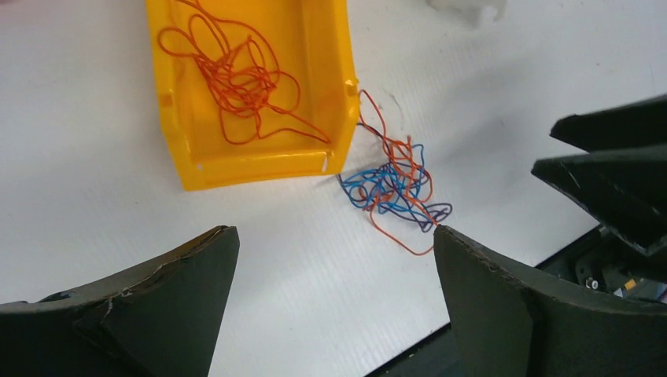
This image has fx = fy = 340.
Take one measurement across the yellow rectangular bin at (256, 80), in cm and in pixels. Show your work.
Real span ≈ 11.9 cm
Edge pixels: (157, 96), (354, 74)
Span in pixels = √((354 − 157)² + (96 − 74)²) = 198 px
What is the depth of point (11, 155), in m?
0.232
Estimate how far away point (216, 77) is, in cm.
26.0
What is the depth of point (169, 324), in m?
0.091
